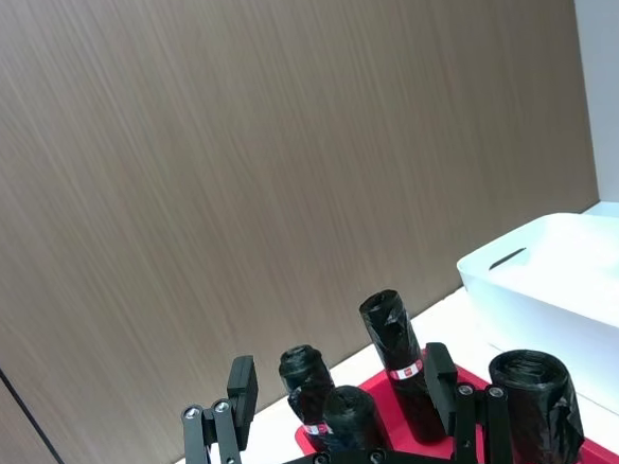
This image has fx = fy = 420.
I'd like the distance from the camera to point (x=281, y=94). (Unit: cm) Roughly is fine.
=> 53 cm.
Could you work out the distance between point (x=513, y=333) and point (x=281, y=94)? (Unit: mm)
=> 406 mm.
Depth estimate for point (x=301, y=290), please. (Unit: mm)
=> 583 mm.
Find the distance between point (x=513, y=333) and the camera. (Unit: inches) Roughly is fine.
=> 19 in.
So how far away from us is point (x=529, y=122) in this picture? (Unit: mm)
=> 720 mm.
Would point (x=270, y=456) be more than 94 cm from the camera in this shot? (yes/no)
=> No.
